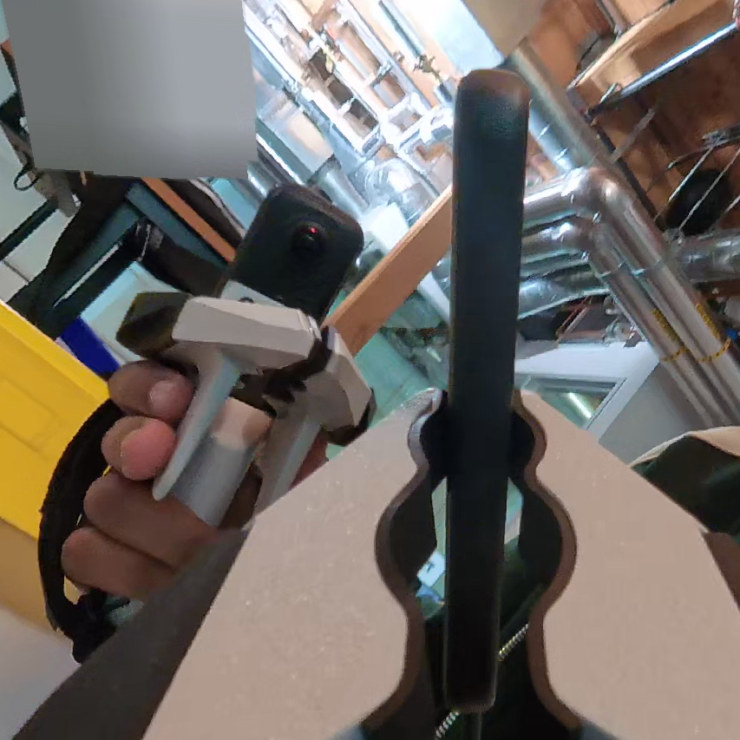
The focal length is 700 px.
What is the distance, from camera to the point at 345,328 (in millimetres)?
3273

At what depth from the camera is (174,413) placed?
0.231 meters

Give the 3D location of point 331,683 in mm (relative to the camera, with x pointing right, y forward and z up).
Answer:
(-3, 72, -33)

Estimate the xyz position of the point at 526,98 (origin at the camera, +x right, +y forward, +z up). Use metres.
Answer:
(0.025, 0.107, 0.039)

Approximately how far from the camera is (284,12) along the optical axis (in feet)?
15.947

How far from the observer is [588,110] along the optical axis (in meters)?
3.127

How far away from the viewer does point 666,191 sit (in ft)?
12.231

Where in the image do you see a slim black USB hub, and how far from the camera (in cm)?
(487, 262), 11.2 cm

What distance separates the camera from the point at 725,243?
2.837 m

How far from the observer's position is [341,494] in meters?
0.102

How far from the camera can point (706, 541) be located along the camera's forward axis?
3.32 inches
